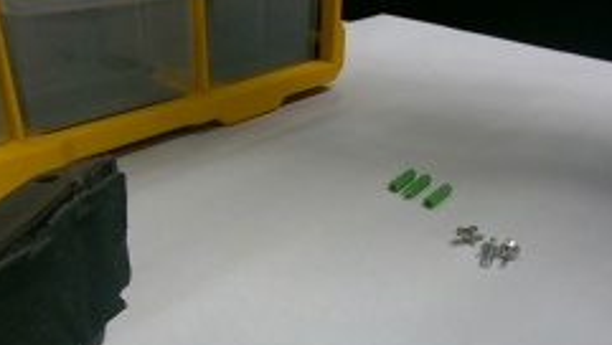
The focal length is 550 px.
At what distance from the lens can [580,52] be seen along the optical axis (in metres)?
0.616

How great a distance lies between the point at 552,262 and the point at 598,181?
0.107 metres

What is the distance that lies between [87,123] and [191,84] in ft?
0.244

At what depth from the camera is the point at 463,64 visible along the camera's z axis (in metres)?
0.552

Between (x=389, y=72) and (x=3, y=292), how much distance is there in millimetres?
480

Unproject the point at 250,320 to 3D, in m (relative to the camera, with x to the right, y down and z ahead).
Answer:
(-0.022, 0.059, 0.220)

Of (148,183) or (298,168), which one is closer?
(148,183)

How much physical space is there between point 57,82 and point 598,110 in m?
0.408

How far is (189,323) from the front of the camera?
0.219 meters

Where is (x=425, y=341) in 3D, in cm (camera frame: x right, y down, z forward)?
(4.7, 6.6, 21.3)

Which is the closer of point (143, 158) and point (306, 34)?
point (143, 158)

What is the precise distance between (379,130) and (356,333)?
0.204m

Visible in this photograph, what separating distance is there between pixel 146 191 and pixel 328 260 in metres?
0.114

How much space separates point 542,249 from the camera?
269 mm

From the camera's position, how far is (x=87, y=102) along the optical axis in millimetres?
325

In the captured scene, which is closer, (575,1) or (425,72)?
(425,72)

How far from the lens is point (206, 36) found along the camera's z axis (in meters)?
0.366

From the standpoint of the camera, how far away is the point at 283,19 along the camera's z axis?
411mm

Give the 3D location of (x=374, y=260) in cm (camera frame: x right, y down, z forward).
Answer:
(3.3, 4.1, 25.8)

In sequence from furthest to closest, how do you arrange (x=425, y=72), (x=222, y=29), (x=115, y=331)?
(x=425, y=72)
(x=222, y=29)
(x=115, y=331)

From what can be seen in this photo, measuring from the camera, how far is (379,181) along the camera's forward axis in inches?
12.85

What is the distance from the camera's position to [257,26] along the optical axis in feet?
1.301

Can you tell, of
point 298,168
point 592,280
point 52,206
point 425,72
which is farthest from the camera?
point 425,72
